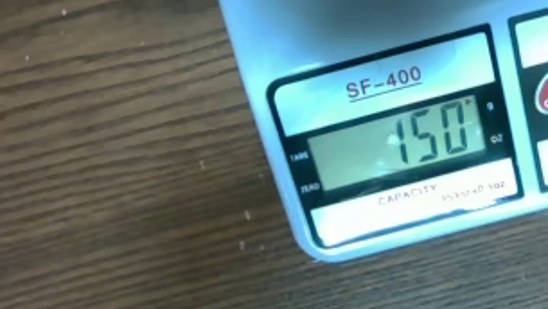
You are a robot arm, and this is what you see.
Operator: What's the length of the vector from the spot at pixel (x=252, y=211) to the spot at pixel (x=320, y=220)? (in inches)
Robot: Roughly 1.1 inches in a straight line.
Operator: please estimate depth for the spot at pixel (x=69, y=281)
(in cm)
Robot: Maybe 22.1 centimeters.
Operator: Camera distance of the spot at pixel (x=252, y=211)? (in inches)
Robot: Depth: 8.1 inches.
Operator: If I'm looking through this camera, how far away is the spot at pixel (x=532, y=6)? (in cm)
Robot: Depth: 15.8 centimeters.
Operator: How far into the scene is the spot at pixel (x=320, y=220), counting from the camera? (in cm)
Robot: I'd say 18.6 centimeters.
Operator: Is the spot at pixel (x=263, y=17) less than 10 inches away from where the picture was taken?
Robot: Yep.
